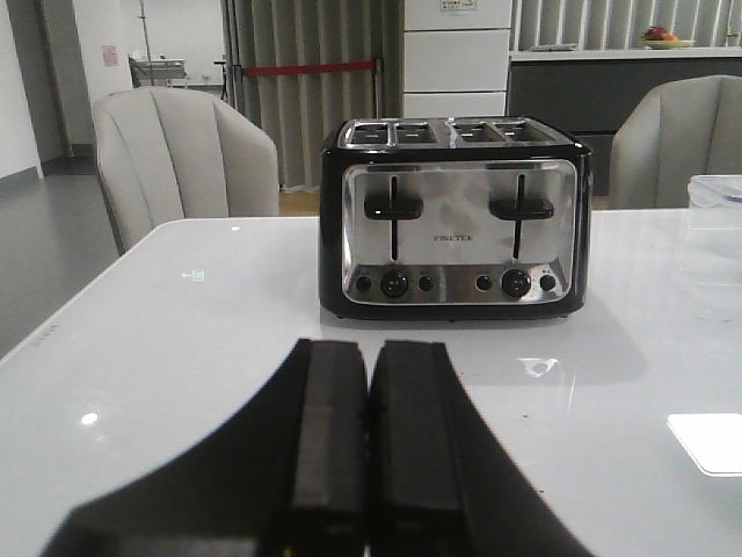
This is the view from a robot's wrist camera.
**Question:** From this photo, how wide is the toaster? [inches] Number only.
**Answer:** 9.7

